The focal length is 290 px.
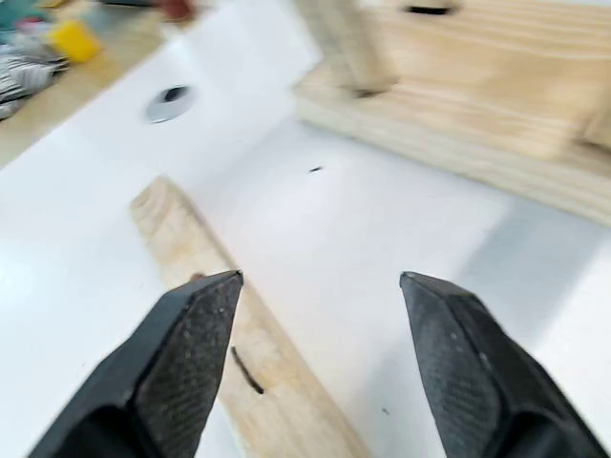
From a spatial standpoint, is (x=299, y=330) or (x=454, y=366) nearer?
(x=454, y=366)

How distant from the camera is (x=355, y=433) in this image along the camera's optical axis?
114mm

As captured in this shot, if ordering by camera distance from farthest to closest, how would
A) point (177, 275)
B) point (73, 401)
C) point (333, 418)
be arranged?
point (177, 275), point (333, 418), point (73, 401)

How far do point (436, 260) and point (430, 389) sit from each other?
7.9cm

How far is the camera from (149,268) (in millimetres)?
186

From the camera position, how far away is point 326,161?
7.69 inches

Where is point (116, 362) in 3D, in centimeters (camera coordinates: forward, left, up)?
(5.4, 3.7, -2.1)

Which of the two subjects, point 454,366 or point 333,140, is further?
point 333,140

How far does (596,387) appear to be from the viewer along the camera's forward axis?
0.341ft

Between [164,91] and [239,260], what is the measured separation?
9.68 inches

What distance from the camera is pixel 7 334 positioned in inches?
7.40

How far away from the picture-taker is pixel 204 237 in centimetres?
17.3

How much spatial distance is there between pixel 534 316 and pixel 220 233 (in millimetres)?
170

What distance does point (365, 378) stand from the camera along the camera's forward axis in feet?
0.405

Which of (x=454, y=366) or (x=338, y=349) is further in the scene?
(x=338, y=349)

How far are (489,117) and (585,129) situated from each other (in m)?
0.041

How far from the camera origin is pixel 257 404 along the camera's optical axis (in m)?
0.116

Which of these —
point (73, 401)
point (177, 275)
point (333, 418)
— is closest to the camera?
point (73, 401)

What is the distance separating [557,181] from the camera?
133mm

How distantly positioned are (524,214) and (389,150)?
0.278ft

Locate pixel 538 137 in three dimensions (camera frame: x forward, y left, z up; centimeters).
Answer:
(13.6, -10.6, 5.4)

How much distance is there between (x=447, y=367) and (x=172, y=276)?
0.152 m

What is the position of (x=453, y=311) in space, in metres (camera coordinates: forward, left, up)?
(0.066, -0.032, -0.013)
